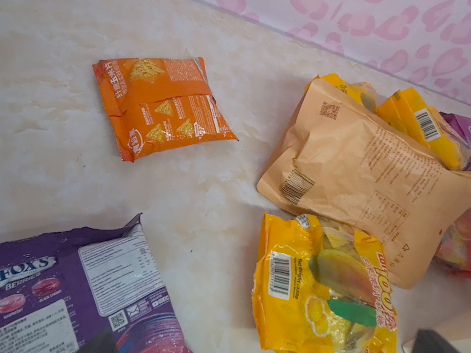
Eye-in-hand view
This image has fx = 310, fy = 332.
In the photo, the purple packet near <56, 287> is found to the left of the gripper.
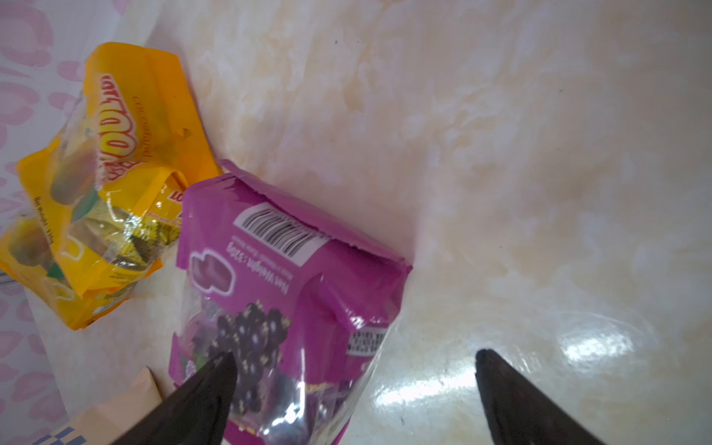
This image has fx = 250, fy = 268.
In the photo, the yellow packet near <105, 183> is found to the left of the gripper.
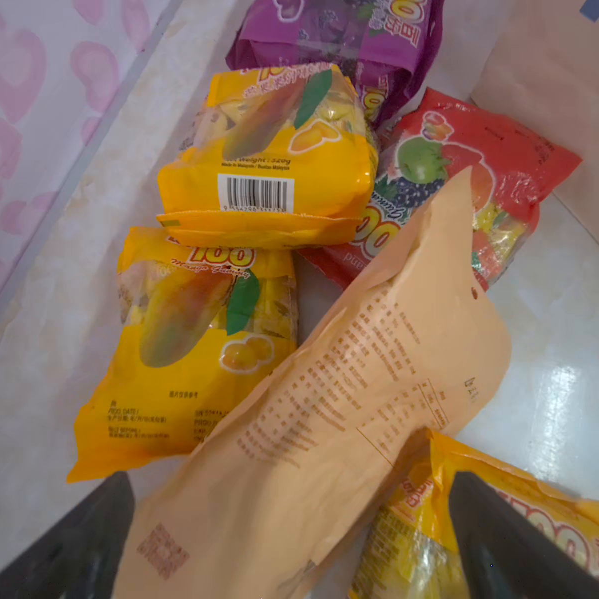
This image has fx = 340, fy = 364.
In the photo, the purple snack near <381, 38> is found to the right of the gripper.
